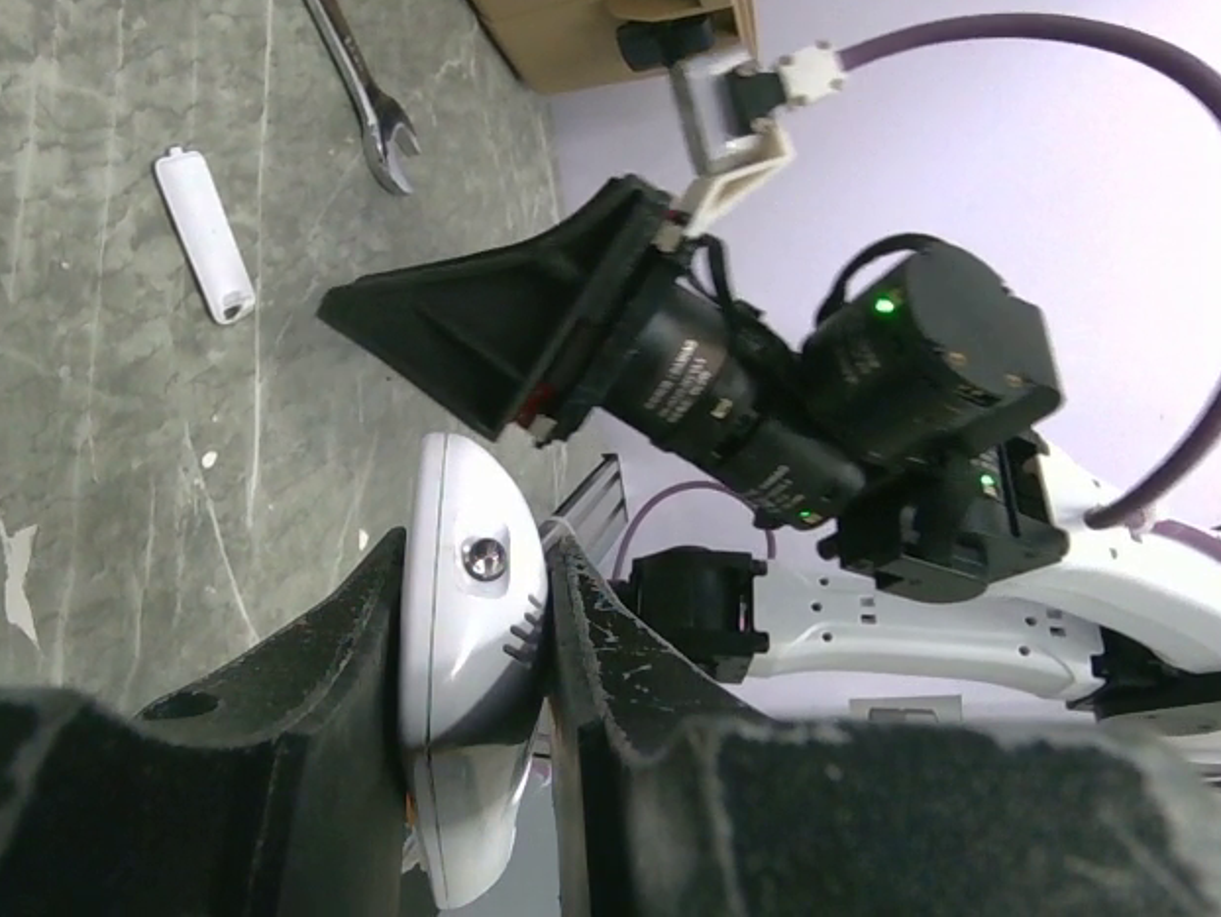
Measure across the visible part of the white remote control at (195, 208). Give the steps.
Physical size ≈ 6.4 cm
Edges: (172, 148), (239, 318)
Size in pixels = sqrt((239 - 172)^2 + (318 - 148)^2) = 183 px
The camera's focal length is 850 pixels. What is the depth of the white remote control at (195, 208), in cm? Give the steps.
Depth = focal length * physical size / size in pixels = 850 * 6.4 / 183 = 29.7 cm
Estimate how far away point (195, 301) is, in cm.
30.3
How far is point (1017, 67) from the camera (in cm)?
64.1
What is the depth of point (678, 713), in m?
0.076
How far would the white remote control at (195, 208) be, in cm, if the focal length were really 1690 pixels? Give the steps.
Depth = focal length * physical size / size in pixels = 1690 * 6.4 / 183 = 59.1 cm
